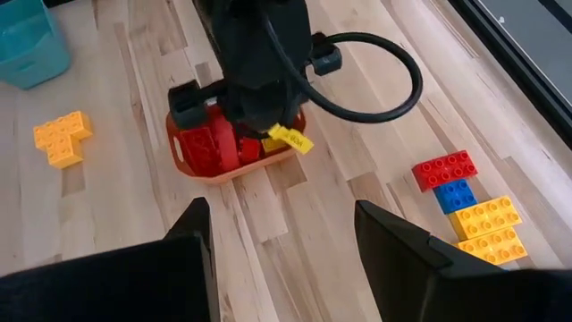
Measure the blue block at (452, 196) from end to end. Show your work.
Physical size ~ 3.7 cm
Endpoints: (439, 201), (471, 190)
Size in the image = sqrt((471 - 439)**2 + (201 - 190)**2) = 34 px
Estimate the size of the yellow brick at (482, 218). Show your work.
Physical size ~ 6.9 cm
Endpoints: (454, 227), (515, 208)
Size in the image = sqrt((515 - 454)**2 + (227 - 208)**2) = 64 px
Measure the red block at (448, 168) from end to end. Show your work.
Physical size ~ 6.7 cm
Endpoints: (416, 179), (471, 161)
Size in the image = sqrt((471 - 416)**2 + (179 - 161)**2) = 58 px
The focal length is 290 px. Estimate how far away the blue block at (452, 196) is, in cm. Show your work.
Distance = focal length * physical size / size in the image = 290 * 3.7 / 34 = 31.6 cm
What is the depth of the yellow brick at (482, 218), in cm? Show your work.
Distance = focal length * physical size / size in the image = 290 * 6.9 / 64 = 31.3 cm
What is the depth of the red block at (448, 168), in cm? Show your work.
Distance = focal length * physical size / size in the image = 290 * 6.7 / 58 = 33.5 cm
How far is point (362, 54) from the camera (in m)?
0.427
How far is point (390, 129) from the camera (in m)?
0.381
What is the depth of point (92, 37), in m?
0.465
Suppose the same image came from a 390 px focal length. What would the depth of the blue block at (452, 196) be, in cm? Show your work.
Distance = focal length * physical size / size in the image = 390 * 3.7 / 34 = 42.4 cm
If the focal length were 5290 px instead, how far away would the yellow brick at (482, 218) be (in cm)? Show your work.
Distance = focal length * physical size / size in the image = 5290 * 6.9 / 64 = 570.3 cm
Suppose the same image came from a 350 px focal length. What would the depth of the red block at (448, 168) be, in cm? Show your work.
Distance = focal length * physical size / size in the image = 350 * 6.7 / 58 = 40.4 cm
